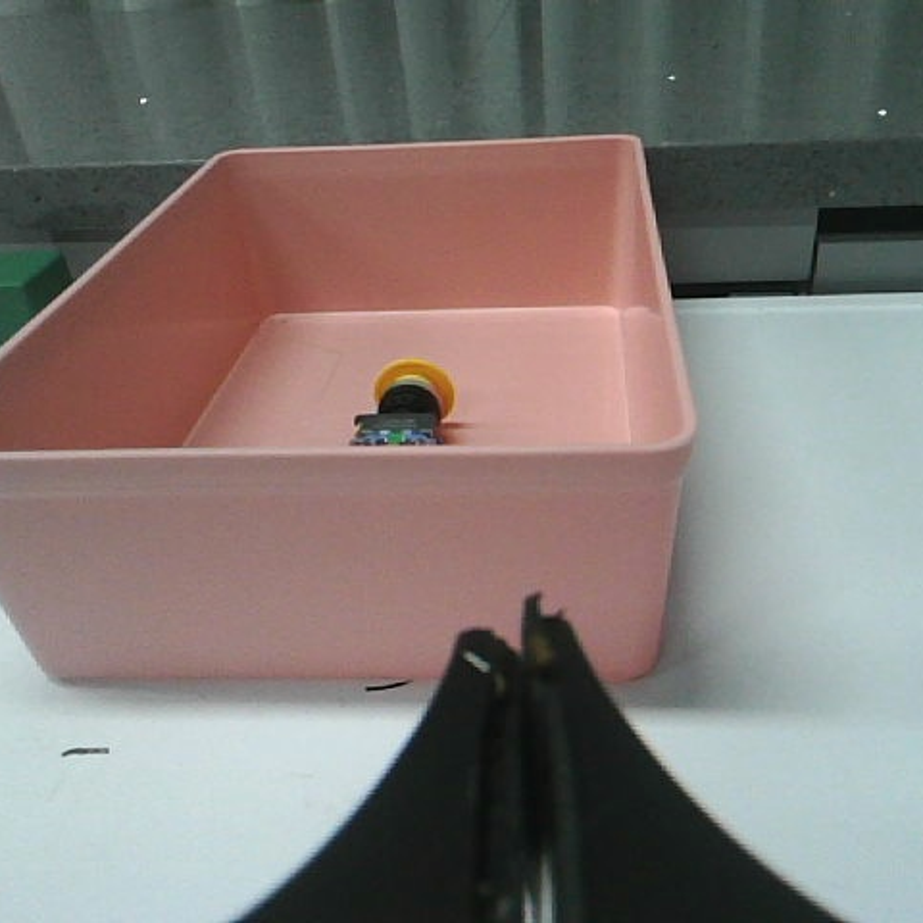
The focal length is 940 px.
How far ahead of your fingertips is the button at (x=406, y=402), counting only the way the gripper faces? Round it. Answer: roughly 0.31 m
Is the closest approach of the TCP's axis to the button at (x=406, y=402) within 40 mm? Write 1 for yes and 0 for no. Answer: 0
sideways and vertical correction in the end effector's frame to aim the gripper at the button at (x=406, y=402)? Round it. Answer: left: 0.05 m, down: 0.06 m
